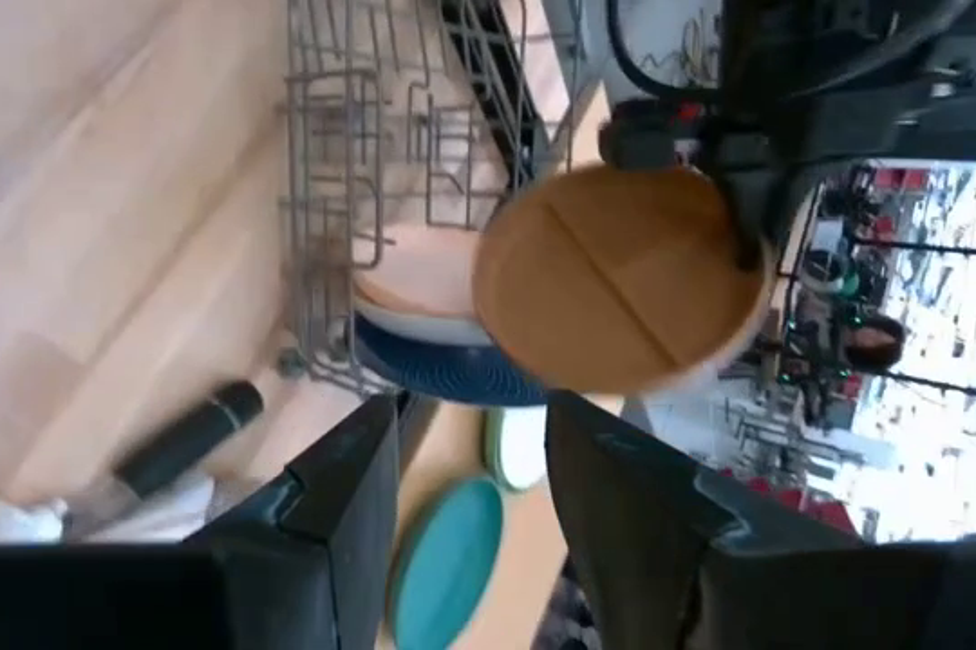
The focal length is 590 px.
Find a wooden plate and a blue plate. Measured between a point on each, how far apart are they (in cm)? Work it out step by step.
Wooden plate: at (620, 307), depth ~ 38.8 cm
Blue plate: at (459, 372), depth ~ 43.7 cm
Gap in the image plane ~ 11.3 cm
Depth gap = 43.7 - 38.8 = 4.9 cm
Distance = sqrt(gap in the image plane**2 + depth gap**2) = sqrt(11.3**2 + 4.9**2) = 12.3 cm
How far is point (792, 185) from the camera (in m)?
0.326
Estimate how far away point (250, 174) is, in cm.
44.5
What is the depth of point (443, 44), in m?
0.591
